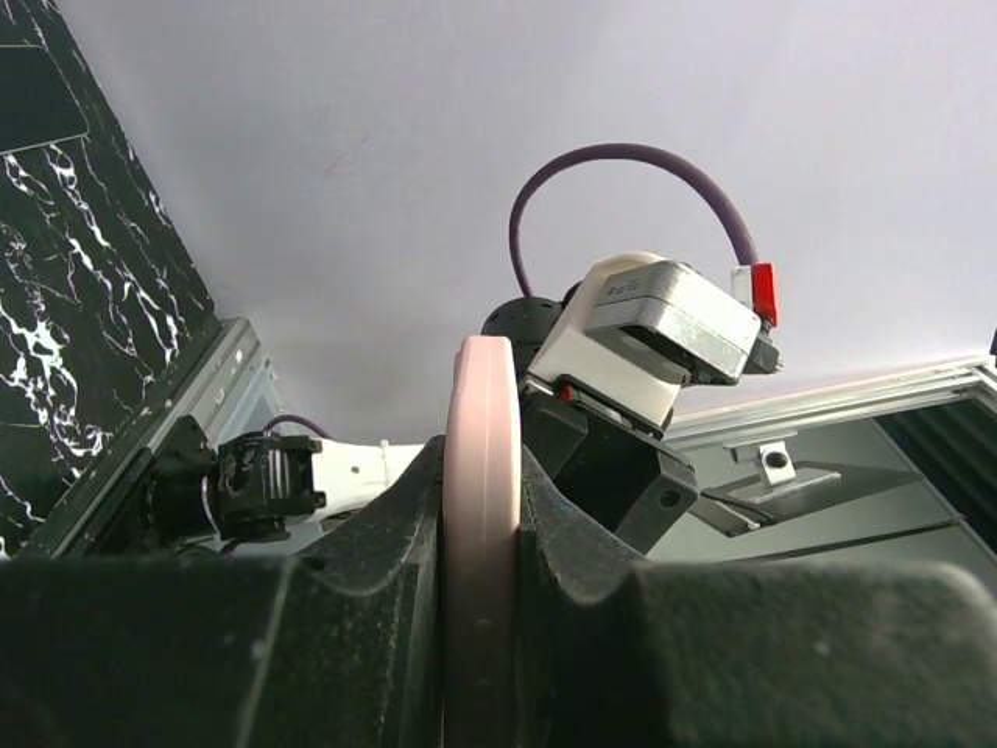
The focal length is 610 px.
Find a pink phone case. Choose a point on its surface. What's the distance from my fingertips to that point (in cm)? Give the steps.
Where the fingertips would meet: pixel (479, 453), depth ≈ 14.9 cm
Pink phone case: pixel (483, 452), depth ≈ 9.9 cm
Forward = object depth − fingertip depth = 9.9 − 14.9 = -5.0 cm
Right of the fingertips ≈ 0.1 cm
Down from the fingertips ≈ -0.6 cm
Distance = √(forward² + right² + down²) = √((-5.0)² + 0.1² + (-0.6)²) = 5.0 cm
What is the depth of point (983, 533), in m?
2.707
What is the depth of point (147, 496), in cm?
51.6
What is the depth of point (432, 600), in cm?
8.2
